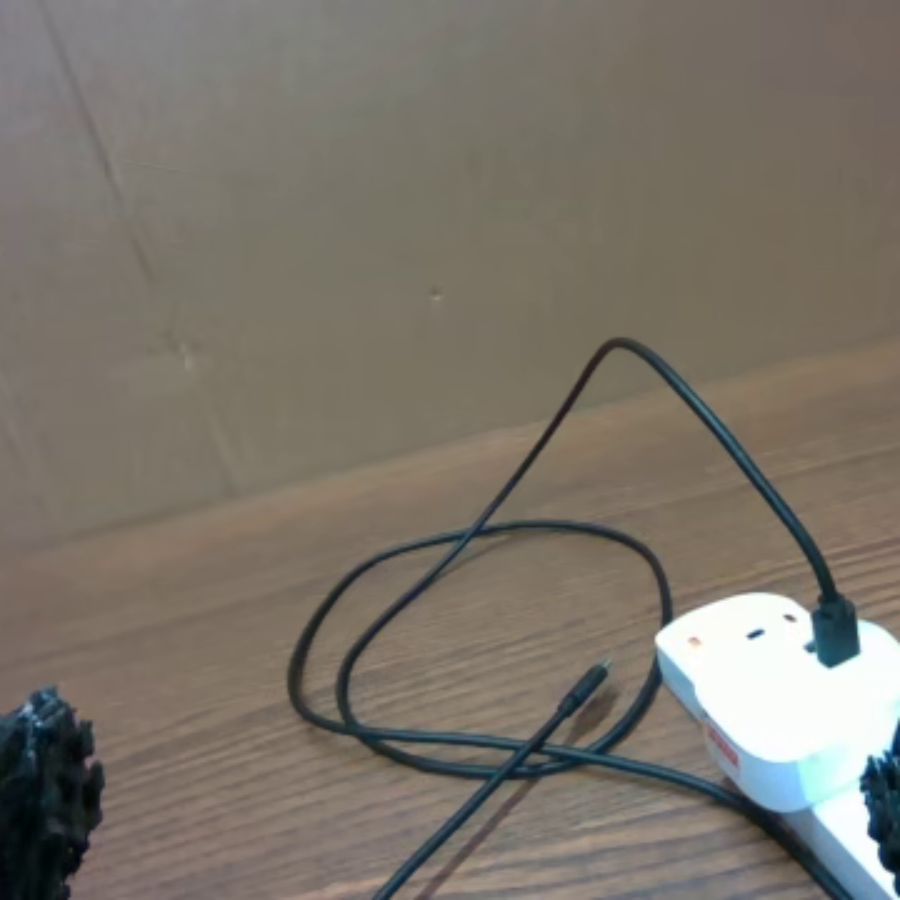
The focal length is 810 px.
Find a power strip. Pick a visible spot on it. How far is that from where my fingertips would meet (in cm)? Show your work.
Where the fingertips would meet: pixel (497, 744), depth: about 9.5 cm
Power strip: pixel (796, 716), depth: about 25.4 cm
Forward = object depth - fingertip depth = 25.4 - 9.5 = 15.9 cm
Right of the fingertips: about 9.4 cm
Down from the fingertips: about 5.0 cm
Total distance = sqrt(forward^2 + right^2 + down^2) = sqrt(15.9^2 + 9.4^2 + 5.0^2) = 19.1 cm
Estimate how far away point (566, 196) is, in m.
0.583
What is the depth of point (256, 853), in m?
0.322
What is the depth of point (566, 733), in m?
0.343
